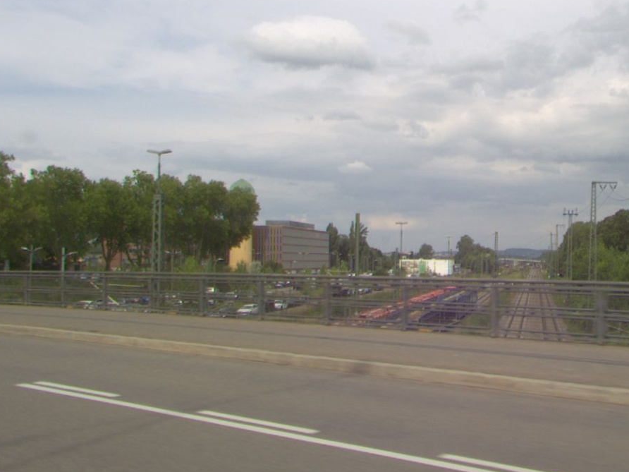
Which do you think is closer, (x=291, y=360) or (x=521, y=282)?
(x=291, y=360)

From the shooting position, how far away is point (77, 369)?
10674 mm

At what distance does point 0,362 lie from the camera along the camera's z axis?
11285 mm

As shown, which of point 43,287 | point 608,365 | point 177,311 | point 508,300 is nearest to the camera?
point 608,365

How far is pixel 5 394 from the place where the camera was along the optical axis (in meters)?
8.73

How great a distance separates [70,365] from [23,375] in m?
0.94

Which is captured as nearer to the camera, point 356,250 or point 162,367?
point 162,367

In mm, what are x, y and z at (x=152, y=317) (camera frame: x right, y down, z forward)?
(-3748, 1865, 17730)

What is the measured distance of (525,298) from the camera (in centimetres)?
1184

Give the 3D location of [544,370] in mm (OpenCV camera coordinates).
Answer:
(3084, 1745, 8957)

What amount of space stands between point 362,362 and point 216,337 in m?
4.11

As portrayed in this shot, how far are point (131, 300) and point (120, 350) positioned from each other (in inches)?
275

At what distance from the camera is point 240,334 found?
13.7 m

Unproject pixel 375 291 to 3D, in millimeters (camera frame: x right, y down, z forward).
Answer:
(1267, 1079, 14127)

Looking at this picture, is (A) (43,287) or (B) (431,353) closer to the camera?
(B) (431,353)

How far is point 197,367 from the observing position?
10698 mm

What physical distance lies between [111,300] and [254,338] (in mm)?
8668

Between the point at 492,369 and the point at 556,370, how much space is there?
34.4 inches

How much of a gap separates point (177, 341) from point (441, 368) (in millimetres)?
5323

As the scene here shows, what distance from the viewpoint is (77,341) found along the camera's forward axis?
14.4 metres

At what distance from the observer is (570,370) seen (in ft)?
28.9

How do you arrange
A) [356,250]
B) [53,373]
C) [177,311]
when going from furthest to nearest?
[356,250] > [177,311] > [53,373]

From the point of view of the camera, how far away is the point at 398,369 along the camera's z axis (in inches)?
370
